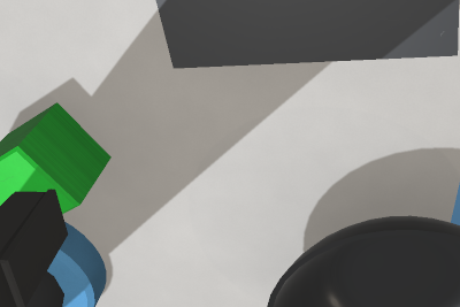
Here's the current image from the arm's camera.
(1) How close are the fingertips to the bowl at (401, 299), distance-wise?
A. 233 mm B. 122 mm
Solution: A.
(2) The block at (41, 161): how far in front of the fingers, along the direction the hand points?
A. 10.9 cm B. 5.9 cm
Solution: A.
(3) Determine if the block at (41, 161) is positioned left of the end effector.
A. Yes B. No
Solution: A.
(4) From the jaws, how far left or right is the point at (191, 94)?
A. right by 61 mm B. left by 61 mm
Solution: B.
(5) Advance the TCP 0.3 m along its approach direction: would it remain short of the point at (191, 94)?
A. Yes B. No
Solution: B.
